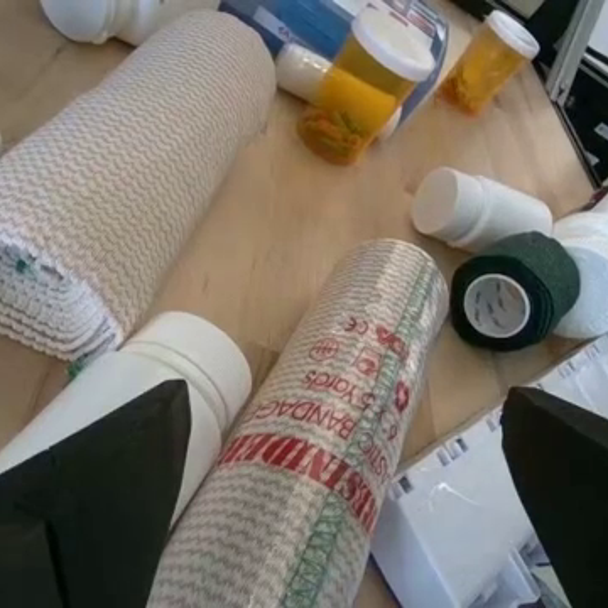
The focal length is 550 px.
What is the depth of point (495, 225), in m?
0.29
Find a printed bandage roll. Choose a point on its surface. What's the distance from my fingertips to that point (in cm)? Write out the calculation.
Where the fingertips would meet: at (347, 404), depth ~ 11.0 cm
Printed bandage roll: at (333, 421), depth ~ 14.1 cm
Ahead = object depth - fingertip depth = 14.1 - 11.0 = 3.1 cm
Right of the fingertips ~ -0.1 cm
Down from the fingertips ~ 1.0 cm
Distance = sqrt(ahead**2 + right**2 + down**2) = sqrt(3.1**2 + (-0.1)**2 + 1.0**2) = 3.3 cm
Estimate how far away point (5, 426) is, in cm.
14.4
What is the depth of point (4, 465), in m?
0.12
